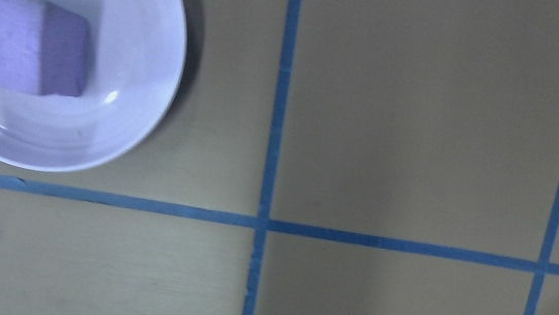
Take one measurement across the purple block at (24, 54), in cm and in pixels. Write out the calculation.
True size ≈ 5.7 cm
Edge pixels: (17, 90), (37, 0)
Size in the image = √((37 - 17)² + (90 - 0)²) = 92 px
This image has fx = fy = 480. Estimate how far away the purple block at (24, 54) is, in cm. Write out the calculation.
Distance = focal length · true size / size in the image = 480 · 5.7 / 92 = 29.7 cm
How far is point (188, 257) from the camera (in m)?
0.392
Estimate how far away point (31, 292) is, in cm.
39.2
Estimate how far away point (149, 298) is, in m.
0.398
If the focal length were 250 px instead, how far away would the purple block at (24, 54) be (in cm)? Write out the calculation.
Distance = focal length · true size / size in the image = 250 · 5.7 / 92 = 15.5 cm
